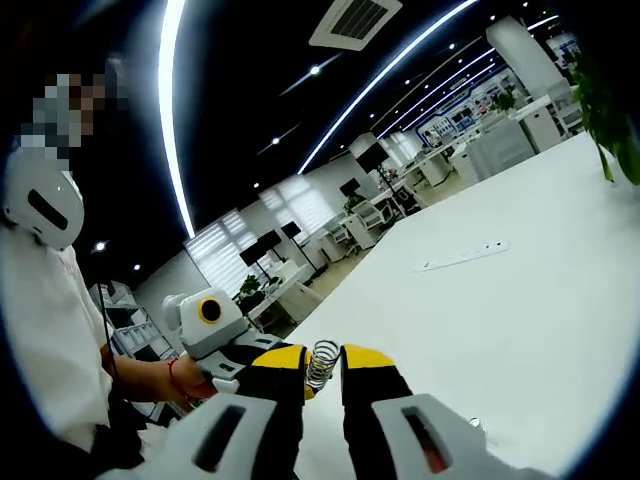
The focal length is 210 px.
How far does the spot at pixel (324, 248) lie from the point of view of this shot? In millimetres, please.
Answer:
5198 millimetres
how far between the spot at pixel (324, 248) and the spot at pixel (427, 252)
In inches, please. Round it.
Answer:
180 inches
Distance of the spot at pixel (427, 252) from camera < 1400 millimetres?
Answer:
yes
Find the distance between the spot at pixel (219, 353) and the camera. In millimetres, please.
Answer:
178 millimetres
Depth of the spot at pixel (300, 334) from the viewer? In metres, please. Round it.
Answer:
0.75 metres
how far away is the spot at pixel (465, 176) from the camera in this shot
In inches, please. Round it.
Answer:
83 inches
